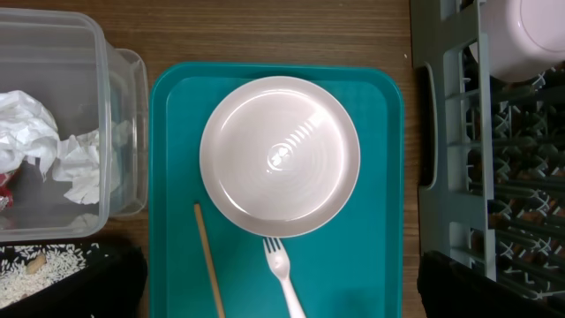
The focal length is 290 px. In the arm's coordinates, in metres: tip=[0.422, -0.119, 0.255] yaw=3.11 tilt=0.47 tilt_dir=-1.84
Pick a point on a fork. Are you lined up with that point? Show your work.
Fork: pixel (277, 256)
Where the gripper would land: (257, 188)
Offset right in the picture ≈ 0.026 m
Offset up in the picture ≈ -0.083 m
Picture right, in the arm's axes = (cos(yaw), sin(yaw)) = (cos(3.11), sin(3.11)) = (-1.000, 0.032)
Picture up, in the arm's axes = (-sin(yaw), cos(yaw)) = (-0.032, -1.000)
Move = offset right × picture right + offset up × picture up = 0.026 × (-1.000, 0.032) + (-0.083) × (-0.032, -1.000) = (-0.023, 0.084) m
New position = tip + move = (0.422, -0.119) + (-0.023, 0.084) = (0.399, -0.035) m
Distance to move = √((-0.023)² + 0.084²) = 0.087 m
Lined up (within 0.02 m)? 0.087 ≥ 0.02, so no
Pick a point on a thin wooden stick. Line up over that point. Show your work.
Thin wooden stick: pixel (197, 204)
Where the gripper would land: (257, 188)
Offset right in the picture ≈ -0.070 m
Offset up in the picture ≈ -0.020 m
Picture right, in the arm's axes = (cos(yaw), sin(yaw)) = (cos(3.11), sin(3.11)) = (-1.000, 0.032)
Picture up, in the arm's axes = (-sin(yaw), cos(yaw)) = (-0.032, -1.000)
Move = offset right × picture right + offset up × picture up = -0.070 × (-1.000, 0.032) + (-0.020) × (-0.032, -1.000) = (0.071, 0.018) m
New position = tip + move = (0.422, -0.119) + (0.071, 0.018) = (0.493, -0.101) m
Distance to move = √(0.071² + 0.018²) = 0.073 m
Lined up to begin with (within 0.02 m)? 0.073 ≥ 0.02, so no
